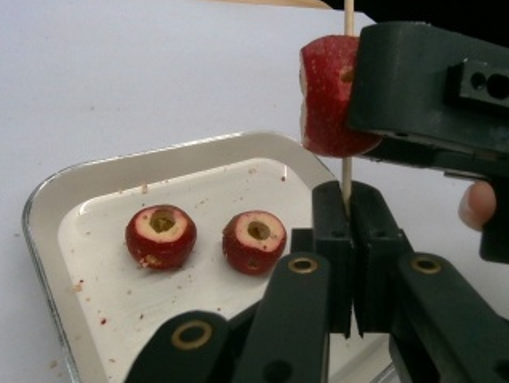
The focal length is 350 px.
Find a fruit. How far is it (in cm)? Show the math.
Pixel: (160, 231)
Opposite edges: (160, 205), (160, 268)
Span in the image = 268 - 205 = 63 px
Real span ~ 2.8 cm
Distance from the camera = focal length * real span / span in the image = 350 * 2.8 / 63 = 15.6 cm
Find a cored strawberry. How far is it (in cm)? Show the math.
Pixel: (330, 138)
Opposite edges: (318, 39), (345, 156)
Span in the image = sqrt((345 - 318)**2 + (156 - 39)**2) = 120 px
Real span ~ 2.7 cm
Distance from the camera = focal length * real span / span in the image = 350 * 2.7 / 120 = 7.9 cm
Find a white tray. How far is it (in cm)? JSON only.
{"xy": [226, 175], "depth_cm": 20.9}
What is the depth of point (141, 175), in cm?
18.2
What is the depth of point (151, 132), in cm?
21.8
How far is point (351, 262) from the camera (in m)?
0.076
